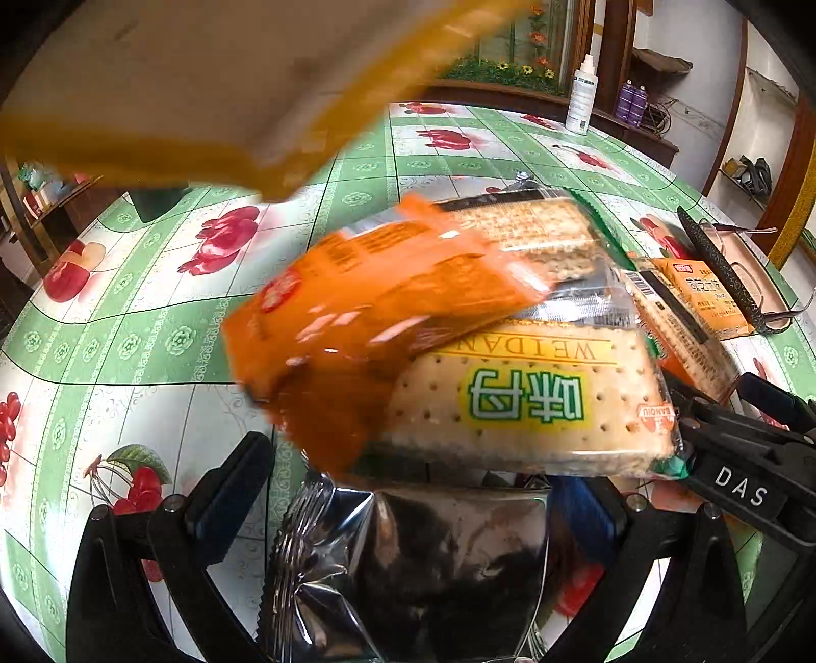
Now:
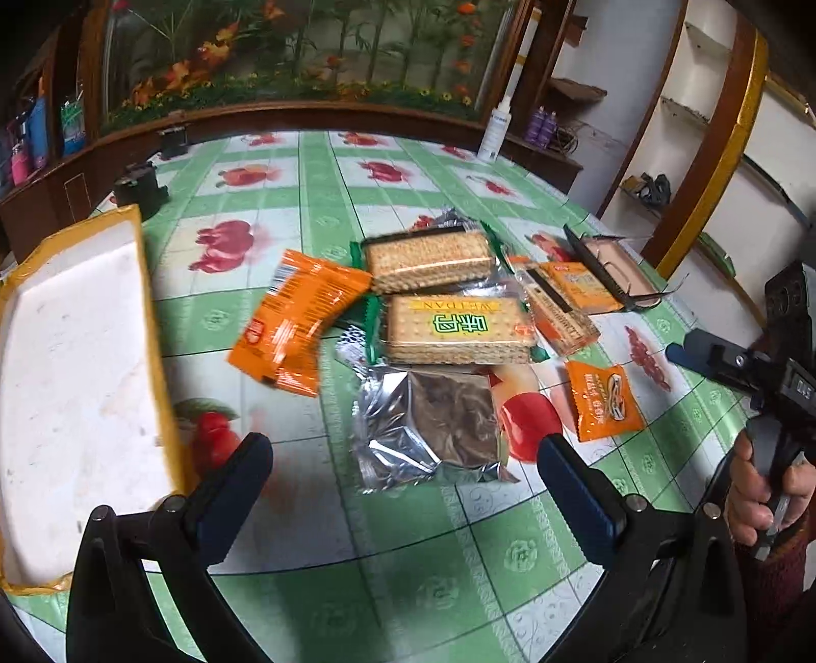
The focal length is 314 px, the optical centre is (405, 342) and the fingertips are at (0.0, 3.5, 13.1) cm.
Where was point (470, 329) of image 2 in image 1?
[547, 415]
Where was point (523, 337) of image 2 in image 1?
[652, 438]
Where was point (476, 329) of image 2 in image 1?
[560, 414]
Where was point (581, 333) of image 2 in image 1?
[723, 379]
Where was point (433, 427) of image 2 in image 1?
[397, 602]
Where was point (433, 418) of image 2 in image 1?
[402, 587]
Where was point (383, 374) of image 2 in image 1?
[333, 488]
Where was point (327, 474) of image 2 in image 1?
[248, 597]
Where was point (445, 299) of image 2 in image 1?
[506, 330]
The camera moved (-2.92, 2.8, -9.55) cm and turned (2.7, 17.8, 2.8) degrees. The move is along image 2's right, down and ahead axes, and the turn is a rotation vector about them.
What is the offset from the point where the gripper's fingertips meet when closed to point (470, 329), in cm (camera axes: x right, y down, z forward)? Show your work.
Match in image 1: (547, 415)
Lens distortion: small
With the camera's turn undone = (547, 415) rotated by (-2.7, -17.8, -2.8) degrees = (445, 420)
Shift in y = 420 − 329 = 91 px
Pixels from centre = 420 − 342 = 78 px
Depth = (focal length × move down − pixels from centre × move ahead) / shift = (314 × 2.8 − 78 × (-9.55)) / 91 = (879.2 − (-744.9)) / 91 = 1624.1 / 91 = 17.8 cm
Right of the camera = (x − centre x) × depth / focal length = (470 − 405) × 17.8 / 314 = 3.7 cm
Down from the camera = (y − centre y) × depth / focal length = (329 − 342) × 17.8 / 314 = -0.7 cm
Offset = (right, down, depth) − fingertips = (3.7, -0.7, 17.8) − (0.0, 3.5, 13.1) = (3.7, -4.2, 4.7) cm
If I closed now, would that point be between the fingertips? no
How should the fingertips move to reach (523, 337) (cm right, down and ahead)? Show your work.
Match in image 1: (652, 438)
Lens distortion: too large to triangulate
Depth by eye ≈ 17.5 cm
Right of the camera ≈ 6.9 cm
Down from the camera ≈ -0.3 cm
Offset = (right, down, depth) − fingertips = (6.9, -0.3, 17.5) − (0.0, 3.5, 13.1) = (6.9, -3.8, 4.4) cm
If I closed now, would that point be between the fingertips? no
